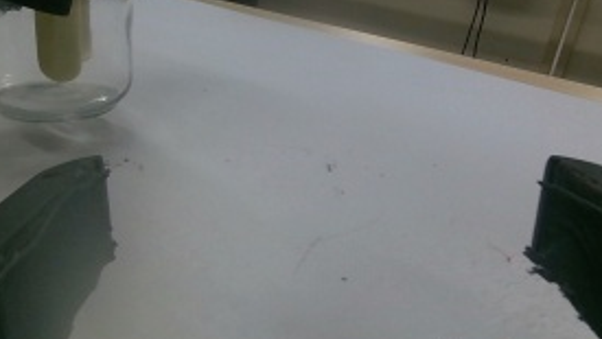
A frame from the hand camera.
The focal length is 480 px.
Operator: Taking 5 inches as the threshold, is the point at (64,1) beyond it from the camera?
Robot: Yes.
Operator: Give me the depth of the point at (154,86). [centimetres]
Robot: 36.0 centimetres.
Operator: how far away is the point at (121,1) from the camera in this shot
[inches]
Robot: 9.3 inches.
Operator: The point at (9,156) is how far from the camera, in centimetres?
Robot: 26.5 centimetres.
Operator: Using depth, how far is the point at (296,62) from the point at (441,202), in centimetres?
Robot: 21.4 centimetres.
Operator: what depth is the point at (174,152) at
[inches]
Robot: 11.1 inches.
